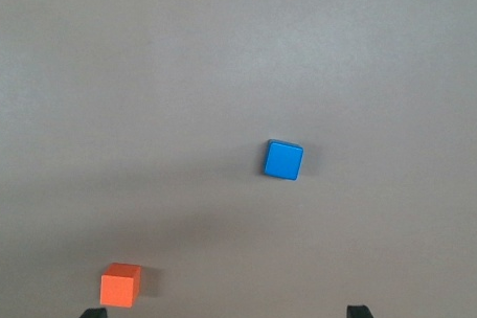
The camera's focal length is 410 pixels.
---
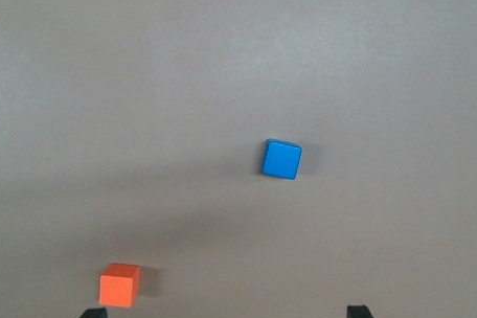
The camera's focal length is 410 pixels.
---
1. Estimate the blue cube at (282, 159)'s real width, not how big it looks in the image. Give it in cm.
5.3
